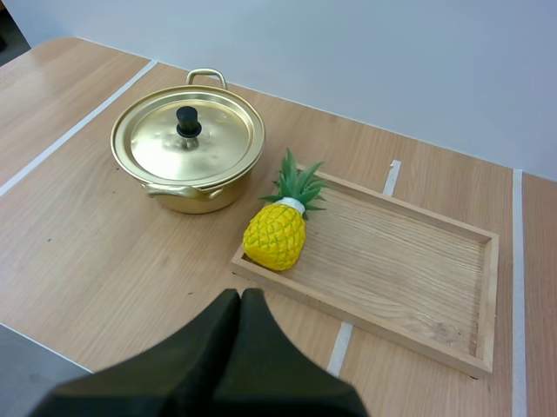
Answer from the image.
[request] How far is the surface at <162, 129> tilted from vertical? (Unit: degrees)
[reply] 83°
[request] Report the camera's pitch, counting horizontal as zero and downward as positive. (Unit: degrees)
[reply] 54°
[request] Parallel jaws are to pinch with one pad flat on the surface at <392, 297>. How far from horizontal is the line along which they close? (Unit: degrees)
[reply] 90°
